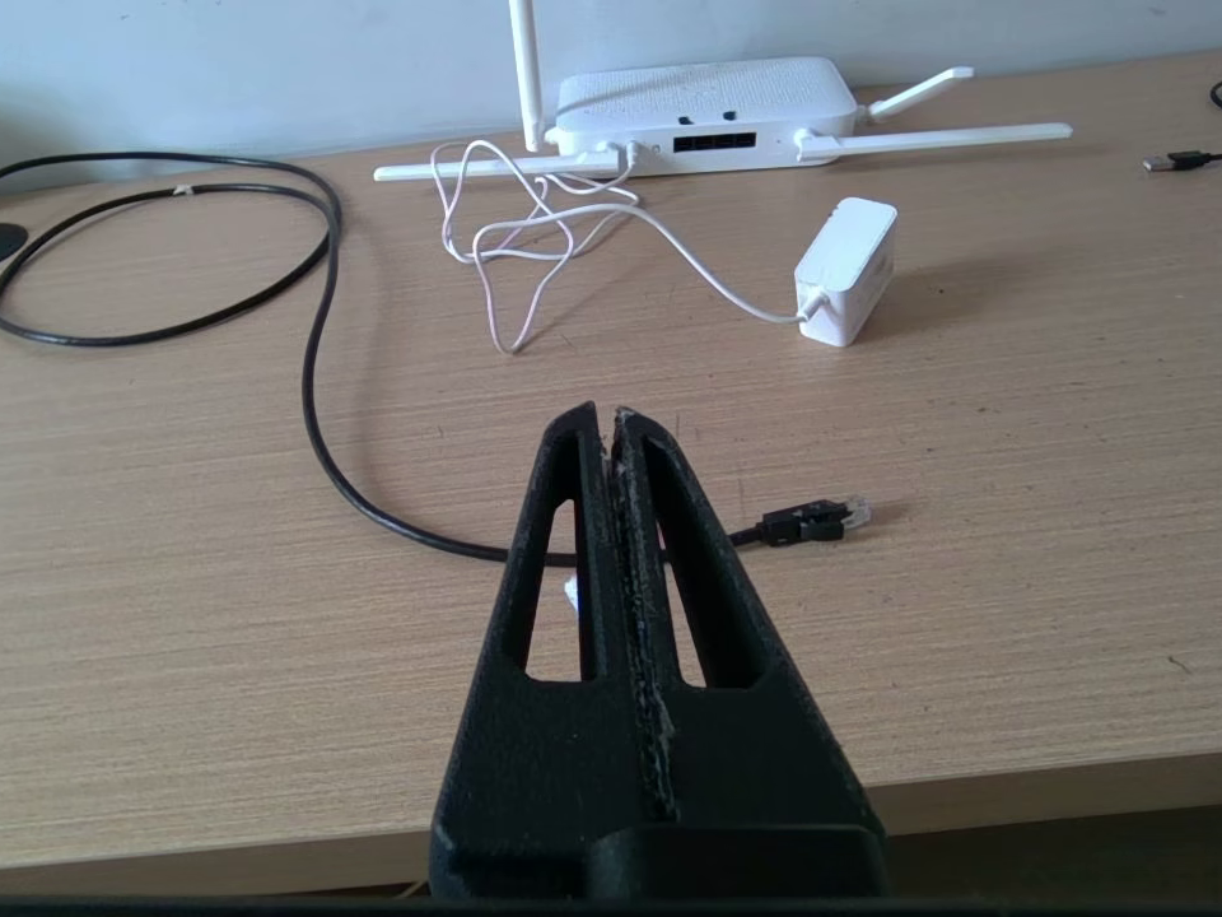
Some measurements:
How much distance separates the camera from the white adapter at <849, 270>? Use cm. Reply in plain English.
In camera coordinates, the white adapter at <849, 270> has a depth of 39.2 cm.
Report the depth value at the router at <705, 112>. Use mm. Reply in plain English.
The router at <705, 112> appears at a camera distance of 564 mm.
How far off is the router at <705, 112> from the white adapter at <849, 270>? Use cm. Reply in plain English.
In the real scene, the white adapter at <849, 270> and the router at <705, 112> are separated by 23.2 cm, point to point.
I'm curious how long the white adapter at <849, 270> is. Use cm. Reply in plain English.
At full length, the white adapter at <849, 270> measures close to 7.3 cm.
